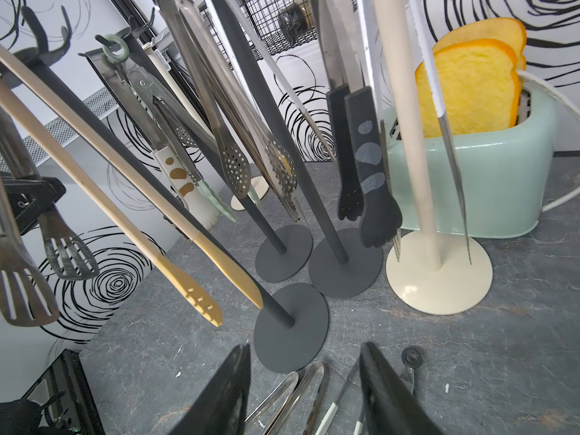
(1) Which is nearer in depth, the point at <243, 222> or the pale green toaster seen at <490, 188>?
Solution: Should be the pale green toaster seen at <490, 188>.
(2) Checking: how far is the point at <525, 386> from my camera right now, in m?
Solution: 0.238 metres.
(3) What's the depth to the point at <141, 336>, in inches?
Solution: The point at <141, 336> sits about 22.9 inches away.
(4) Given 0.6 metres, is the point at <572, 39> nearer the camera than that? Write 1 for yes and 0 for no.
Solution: 1
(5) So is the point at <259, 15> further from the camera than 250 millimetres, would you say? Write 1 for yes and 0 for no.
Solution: 1
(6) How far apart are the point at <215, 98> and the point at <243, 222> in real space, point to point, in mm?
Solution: Looks like 479 millimetres.
